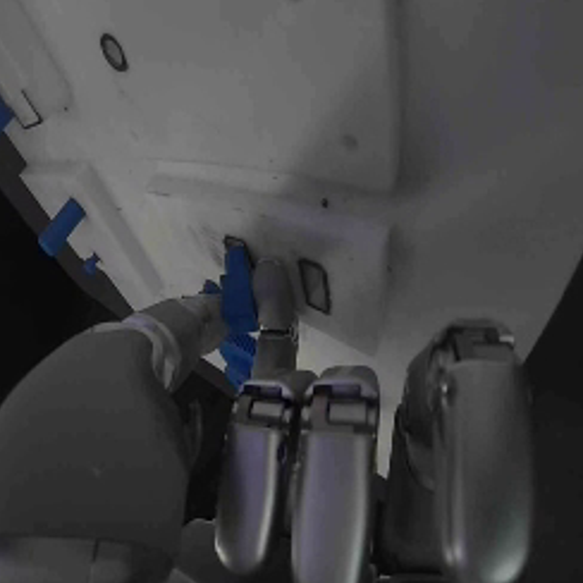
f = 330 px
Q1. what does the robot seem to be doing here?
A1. It seems to be gripping or manipulating a blue piece at a pale panel with outlined slots.

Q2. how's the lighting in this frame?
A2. Dim, with a slightly soft image

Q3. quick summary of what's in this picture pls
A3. A grey metallic robot hand reaches toward pale panels with dark-outlined markings and several blue pieces, against a dark background.

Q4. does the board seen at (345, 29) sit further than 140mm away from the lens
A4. no

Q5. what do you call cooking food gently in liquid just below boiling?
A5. Simmering

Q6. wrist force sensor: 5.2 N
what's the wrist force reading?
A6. 5.2 N

